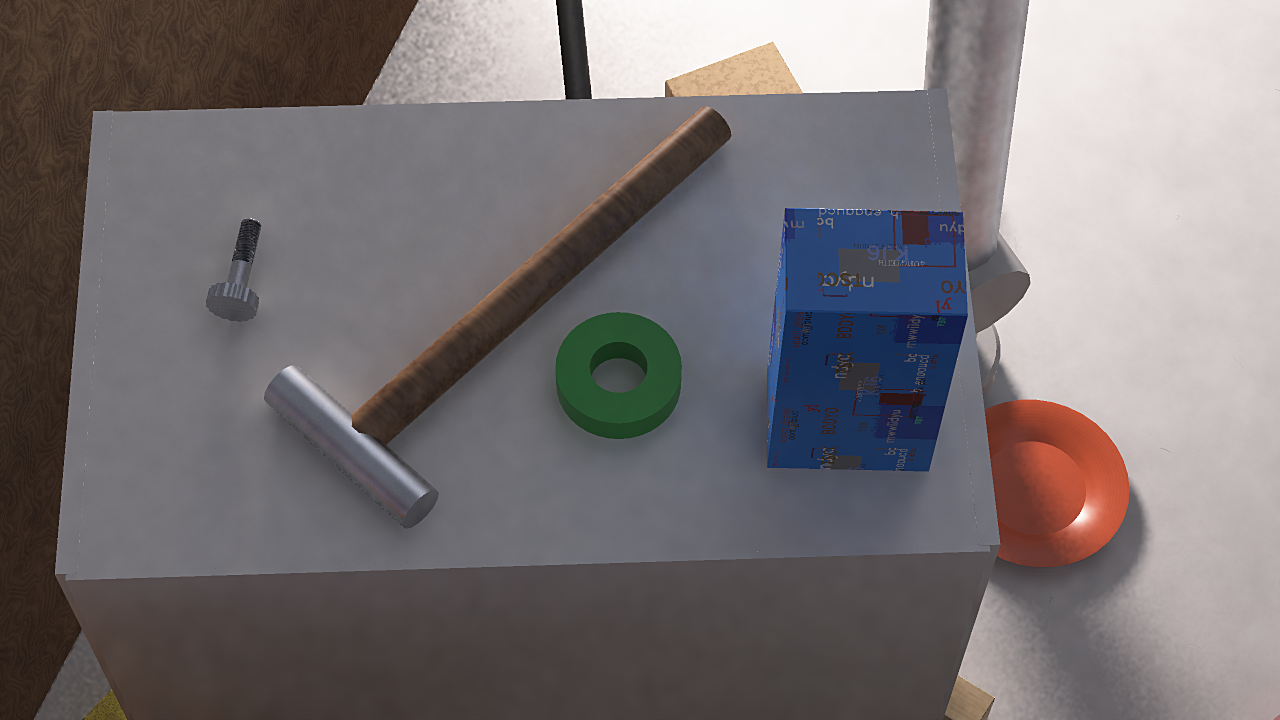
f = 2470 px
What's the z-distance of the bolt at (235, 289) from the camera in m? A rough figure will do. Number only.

1.4

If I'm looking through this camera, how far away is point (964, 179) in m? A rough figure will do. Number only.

1.7

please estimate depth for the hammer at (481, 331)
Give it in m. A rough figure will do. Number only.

1.4

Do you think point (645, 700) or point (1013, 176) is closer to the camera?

point (645, 700)

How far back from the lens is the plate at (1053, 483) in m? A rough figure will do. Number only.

2.0

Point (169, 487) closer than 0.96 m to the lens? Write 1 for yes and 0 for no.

0

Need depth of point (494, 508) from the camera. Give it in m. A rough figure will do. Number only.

1.3

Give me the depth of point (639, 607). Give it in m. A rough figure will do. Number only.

1.4

